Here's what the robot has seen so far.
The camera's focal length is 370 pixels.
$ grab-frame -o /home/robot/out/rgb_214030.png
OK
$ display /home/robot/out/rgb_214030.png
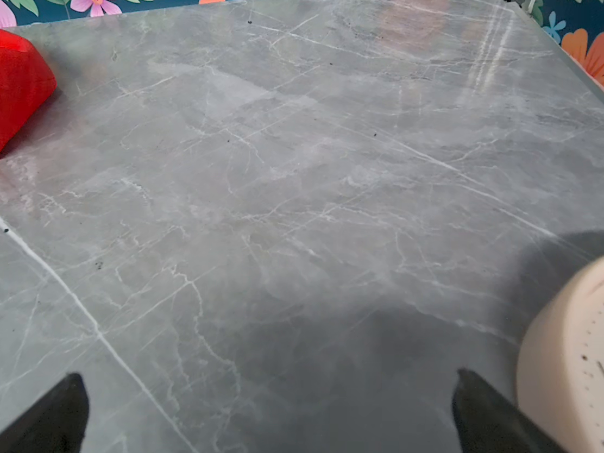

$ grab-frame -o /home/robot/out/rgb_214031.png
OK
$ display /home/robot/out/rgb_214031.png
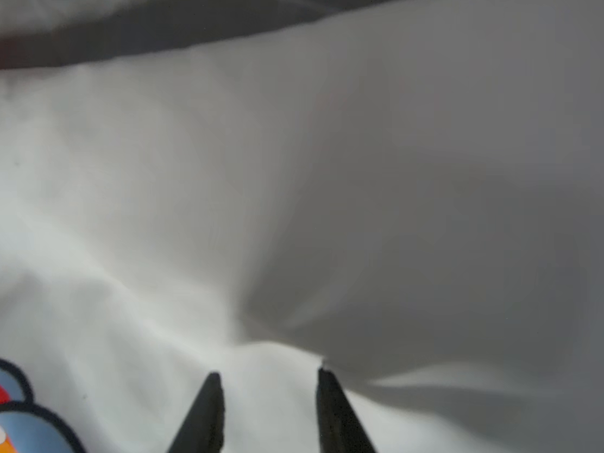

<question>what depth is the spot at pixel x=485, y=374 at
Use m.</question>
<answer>0.091</answer>
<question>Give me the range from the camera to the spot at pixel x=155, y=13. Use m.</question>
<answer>0.080</answer>
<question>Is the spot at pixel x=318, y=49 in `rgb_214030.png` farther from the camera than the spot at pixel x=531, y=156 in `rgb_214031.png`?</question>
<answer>yes</answer>
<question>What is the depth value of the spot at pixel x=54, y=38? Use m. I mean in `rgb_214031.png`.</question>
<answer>0.091</answer>
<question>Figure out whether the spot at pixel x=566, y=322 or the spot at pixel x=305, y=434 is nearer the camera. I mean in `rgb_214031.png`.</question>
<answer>spot at pixel x=566, y=322</answer>
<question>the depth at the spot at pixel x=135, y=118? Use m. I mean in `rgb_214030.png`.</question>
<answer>0.268</answer>
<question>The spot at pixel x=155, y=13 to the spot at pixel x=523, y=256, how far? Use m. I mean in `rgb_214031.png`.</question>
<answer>0.095</answer>
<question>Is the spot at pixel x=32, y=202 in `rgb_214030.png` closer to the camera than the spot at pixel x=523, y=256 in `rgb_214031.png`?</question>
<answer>no</answer>
